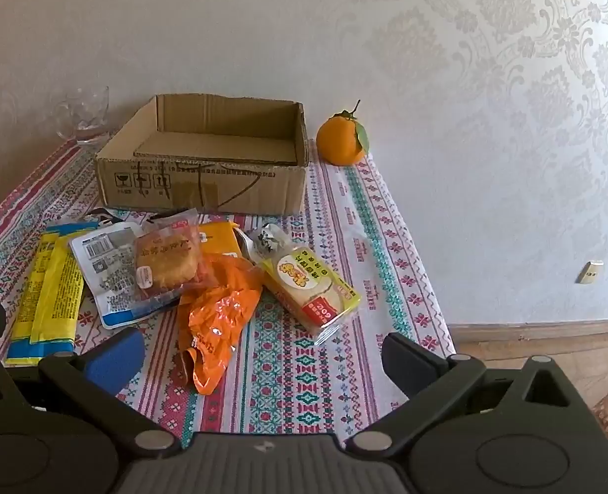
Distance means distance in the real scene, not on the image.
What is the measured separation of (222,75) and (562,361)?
139.0 centimetres

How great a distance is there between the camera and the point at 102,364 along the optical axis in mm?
91

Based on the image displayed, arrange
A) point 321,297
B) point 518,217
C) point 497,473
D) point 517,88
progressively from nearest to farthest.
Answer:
point 497,473 → point 321,297 → point 517,88 → point 518,217

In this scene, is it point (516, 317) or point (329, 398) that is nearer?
point (329, 398)

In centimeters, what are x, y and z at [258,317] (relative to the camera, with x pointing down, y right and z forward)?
(6.2, -4.0, 32.0)

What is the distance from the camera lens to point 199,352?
24.9 centimetres

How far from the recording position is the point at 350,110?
632 millimetres

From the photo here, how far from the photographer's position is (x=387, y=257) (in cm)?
41.9

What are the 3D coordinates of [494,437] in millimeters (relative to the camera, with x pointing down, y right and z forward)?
(34, 35, 54)

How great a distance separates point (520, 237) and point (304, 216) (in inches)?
26.55

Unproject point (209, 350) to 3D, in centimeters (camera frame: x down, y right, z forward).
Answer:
(7.8, -7.0, 26.3)

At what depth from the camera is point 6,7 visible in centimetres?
41.5

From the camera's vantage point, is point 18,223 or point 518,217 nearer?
point 18,223

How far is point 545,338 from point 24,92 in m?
1.697

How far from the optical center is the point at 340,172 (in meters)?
0.580

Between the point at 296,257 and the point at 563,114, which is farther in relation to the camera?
the point at 563,114

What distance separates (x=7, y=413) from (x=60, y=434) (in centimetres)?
1.4

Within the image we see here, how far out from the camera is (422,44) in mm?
561

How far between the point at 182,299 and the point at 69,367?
0.747ft

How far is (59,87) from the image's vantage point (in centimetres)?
54.1

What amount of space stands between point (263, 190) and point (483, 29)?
1.726ft

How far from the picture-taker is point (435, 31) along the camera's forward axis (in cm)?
54.5

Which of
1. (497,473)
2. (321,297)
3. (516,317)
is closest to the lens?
(497,473)
